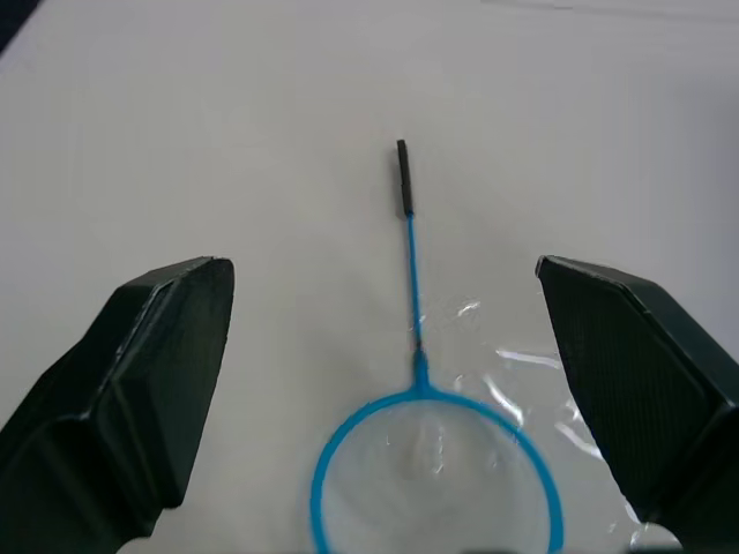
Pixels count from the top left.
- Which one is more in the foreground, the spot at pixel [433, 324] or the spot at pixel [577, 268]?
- The spot at pixel [577, 268]
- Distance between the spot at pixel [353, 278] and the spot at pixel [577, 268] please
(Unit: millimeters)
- Approx. 94 mm
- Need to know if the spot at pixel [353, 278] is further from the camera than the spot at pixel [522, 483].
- Yes
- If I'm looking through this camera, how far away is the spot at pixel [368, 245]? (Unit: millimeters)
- Approx. 175 mm
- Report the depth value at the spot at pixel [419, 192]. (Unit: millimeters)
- Approx. 186 mm
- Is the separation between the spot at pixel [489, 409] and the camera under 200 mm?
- Yes
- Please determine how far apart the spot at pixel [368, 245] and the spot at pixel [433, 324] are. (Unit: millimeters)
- Approx. 42 mm
